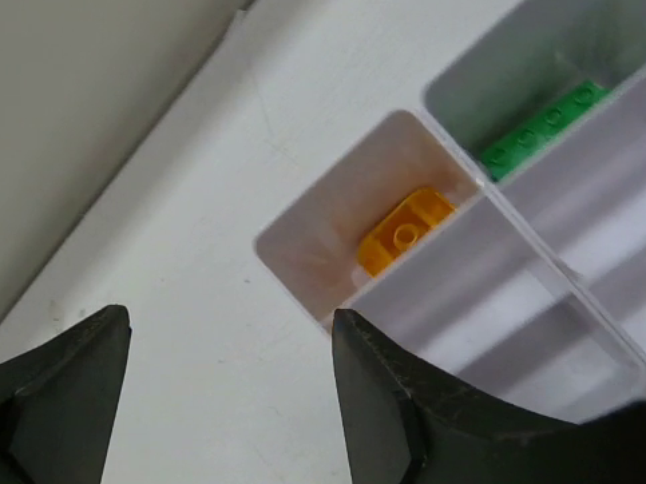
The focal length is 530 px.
What's the camera's distance to the orange brick at (404, 233) in centimeters? Digits only. 29.0
How far left or right should I steer the arm to line up with the orange brick at (404, 233) in centimeters? Digits only. Positive means right. 9.2
Forward distance along the gripper's axis, fingertips to the green brick at (546, 125) in centimeters? Digits only. 14.8
What's the sideways correction so the jaws line up with the green brick at (546, 125) in centimeters? Digits only. Count right as positive. 16.2
